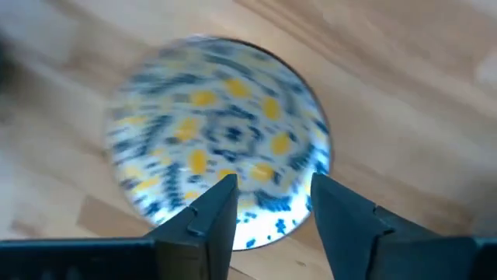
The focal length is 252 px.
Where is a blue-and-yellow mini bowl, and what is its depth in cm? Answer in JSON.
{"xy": [221, 136], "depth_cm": 18.9}
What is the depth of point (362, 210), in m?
0.072
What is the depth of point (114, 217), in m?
0.230
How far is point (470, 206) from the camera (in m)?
0.176
